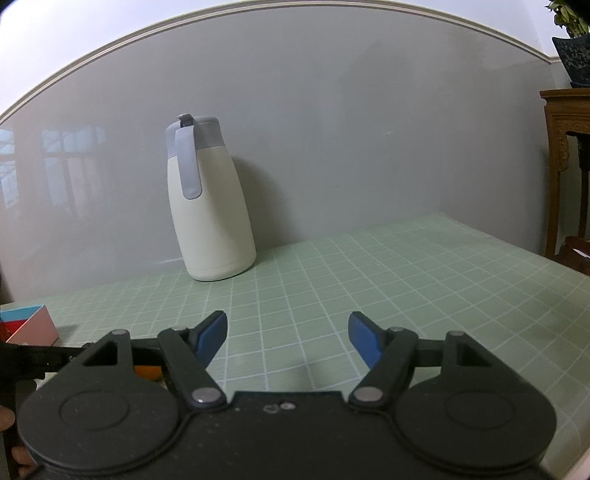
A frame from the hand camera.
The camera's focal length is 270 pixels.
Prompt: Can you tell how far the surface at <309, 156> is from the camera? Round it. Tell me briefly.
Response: 21 in, roughly.

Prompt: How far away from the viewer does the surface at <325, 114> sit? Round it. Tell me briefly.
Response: The surface at <325, 114> sits about 20 in away.

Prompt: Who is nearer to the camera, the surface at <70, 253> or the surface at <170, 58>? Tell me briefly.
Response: Should be the surface at <170, 58>.

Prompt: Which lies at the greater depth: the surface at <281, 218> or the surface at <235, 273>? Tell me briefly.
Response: It would be the surface at <281, 218>.

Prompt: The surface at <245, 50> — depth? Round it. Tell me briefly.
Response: The camera is 18 in from the surface at <245, 50>.

